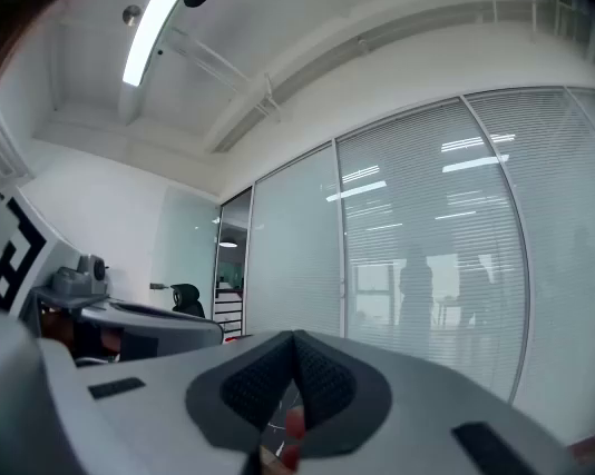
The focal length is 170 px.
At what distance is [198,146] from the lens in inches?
95.21

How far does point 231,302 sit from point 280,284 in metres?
1.441

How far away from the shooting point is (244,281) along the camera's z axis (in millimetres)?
1666

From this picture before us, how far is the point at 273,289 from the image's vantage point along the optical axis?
55.21 inches

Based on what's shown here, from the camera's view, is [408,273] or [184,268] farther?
[184,268]

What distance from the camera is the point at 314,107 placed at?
5.181ft

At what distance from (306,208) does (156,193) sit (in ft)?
6.329

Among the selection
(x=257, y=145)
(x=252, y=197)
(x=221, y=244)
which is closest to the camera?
(x=252, y=197)

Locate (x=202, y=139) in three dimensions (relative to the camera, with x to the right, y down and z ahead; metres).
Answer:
(-1.652, -1.751, 2.490)

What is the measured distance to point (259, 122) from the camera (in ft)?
7.445

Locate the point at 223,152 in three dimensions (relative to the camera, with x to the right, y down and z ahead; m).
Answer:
(-1.351, -1.583, 2.779)

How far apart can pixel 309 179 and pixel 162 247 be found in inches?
73.74

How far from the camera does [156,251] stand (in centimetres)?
163.4

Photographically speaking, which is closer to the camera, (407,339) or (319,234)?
(407,339)

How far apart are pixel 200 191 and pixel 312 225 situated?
6.172 feet

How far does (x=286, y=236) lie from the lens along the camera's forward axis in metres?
1.436

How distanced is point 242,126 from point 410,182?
2508 millimetres

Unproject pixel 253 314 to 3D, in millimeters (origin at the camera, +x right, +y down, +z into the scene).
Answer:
(-422, 742, 1491)

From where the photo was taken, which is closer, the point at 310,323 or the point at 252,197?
the point at 310,323

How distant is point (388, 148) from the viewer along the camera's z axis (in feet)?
3.353

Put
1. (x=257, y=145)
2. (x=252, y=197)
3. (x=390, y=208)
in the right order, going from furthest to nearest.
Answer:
(x=257, y=145) > (x=252, y=197) > (x=390, y=208)

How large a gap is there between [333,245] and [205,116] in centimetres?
274.6

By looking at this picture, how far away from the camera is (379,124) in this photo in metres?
1.087
